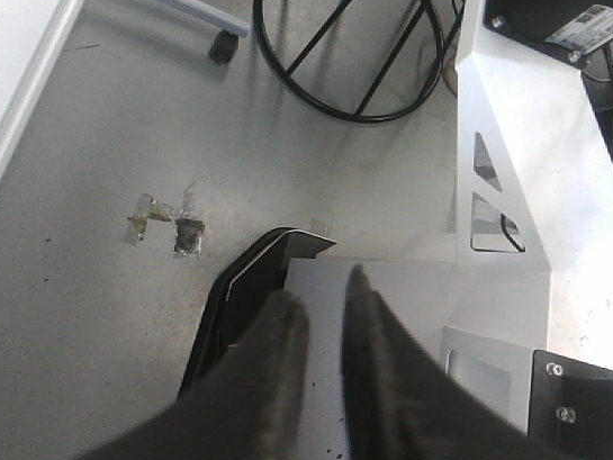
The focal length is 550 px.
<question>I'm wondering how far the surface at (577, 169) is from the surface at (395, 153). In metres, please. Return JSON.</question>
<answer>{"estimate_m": 0.810}</answer>
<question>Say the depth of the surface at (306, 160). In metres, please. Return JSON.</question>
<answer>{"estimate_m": 1.178}</answer>
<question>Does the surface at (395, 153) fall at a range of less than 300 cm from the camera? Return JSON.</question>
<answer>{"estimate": true}</answer>
